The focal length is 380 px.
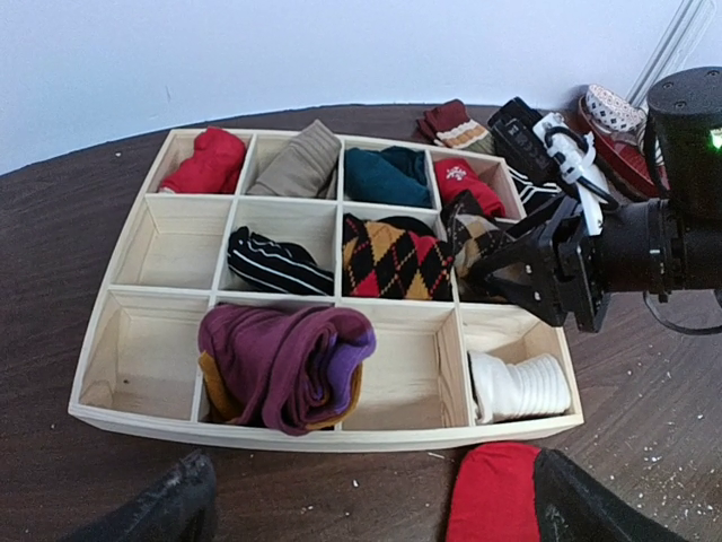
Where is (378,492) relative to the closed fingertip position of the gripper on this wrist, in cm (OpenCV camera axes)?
(0.4, 9.0, 13.5)

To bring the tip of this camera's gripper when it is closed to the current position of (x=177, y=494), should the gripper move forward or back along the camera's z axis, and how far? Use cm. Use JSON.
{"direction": "back", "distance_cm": 2.0}

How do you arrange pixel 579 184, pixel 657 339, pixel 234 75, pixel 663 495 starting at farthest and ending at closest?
pixel 234 75 → pixel 657 339 → pixel 663 495 → pixel 579 184

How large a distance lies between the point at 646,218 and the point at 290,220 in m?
0.256

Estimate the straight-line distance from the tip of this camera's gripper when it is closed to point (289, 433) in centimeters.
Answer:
10.7

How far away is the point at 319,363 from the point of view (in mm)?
192

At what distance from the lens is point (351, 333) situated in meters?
0.198

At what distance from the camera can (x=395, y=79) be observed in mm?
467

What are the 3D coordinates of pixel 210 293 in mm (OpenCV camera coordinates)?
(-107, 8, 236)

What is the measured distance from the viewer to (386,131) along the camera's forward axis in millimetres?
443

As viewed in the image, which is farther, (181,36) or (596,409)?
(181,36)

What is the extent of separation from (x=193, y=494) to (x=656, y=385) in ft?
1.356

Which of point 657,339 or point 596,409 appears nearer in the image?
point 596,409

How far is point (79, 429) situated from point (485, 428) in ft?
0.940

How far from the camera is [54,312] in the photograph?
9.76 inches

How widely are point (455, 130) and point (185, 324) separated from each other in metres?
0.383

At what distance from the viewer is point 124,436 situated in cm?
21.4

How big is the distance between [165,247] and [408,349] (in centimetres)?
22.2

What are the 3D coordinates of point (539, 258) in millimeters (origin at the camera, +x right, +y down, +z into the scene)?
(102, -14, 215)

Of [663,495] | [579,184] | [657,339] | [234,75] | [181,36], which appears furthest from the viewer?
[234,75]

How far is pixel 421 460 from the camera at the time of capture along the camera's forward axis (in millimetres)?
246

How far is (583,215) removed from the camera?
204 millimetres

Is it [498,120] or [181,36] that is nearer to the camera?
[498,120]

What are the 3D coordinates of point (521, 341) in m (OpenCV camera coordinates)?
(0.124, 0.050, 0.295)

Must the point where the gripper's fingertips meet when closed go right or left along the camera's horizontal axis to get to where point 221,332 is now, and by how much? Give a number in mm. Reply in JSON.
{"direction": "left", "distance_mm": 89}

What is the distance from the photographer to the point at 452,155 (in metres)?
0.358

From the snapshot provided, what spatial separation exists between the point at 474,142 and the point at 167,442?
0.452 metres
